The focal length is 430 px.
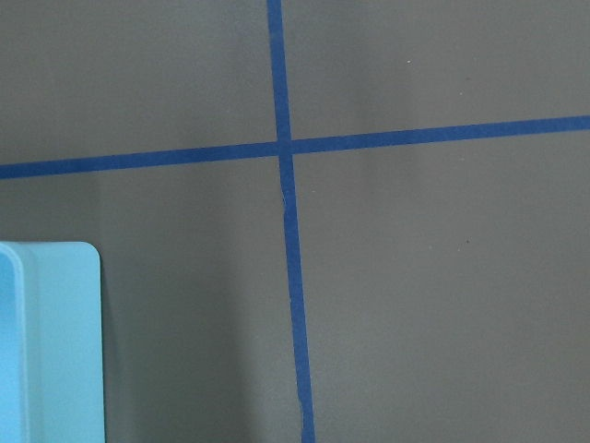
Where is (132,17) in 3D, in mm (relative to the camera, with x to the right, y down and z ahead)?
(-118, -147, 308)

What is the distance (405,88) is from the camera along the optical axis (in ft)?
1.02

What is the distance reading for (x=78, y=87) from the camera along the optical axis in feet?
1.01

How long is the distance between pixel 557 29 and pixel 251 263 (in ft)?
0.93

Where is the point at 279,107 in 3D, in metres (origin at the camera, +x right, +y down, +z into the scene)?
(-0.011, -0.082, 0.310)

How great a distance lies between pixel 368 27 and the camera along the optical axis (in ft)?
1.01

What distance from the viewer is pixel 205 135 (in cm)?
31.0

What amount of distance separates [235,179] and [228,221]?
0.101ft

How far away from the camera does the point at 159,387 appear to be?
1.034 ft

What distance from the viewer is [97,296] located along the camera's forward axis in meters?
0.30

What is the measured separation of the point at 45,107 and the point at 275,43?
174 mm

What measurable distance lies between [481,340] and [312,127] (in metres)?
0.20

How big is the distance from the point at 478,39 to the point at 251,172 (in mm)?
192

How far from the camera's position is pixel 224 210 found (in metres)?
0.31

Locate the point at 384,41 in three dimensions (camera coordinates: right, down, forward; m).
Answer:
(0.065, -0.129, 0.310)

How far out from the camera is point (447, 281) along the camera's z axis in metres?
0.32

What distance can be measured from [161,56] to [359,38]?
145 millimetres

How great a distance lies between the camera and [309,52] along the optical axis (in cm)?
30.9
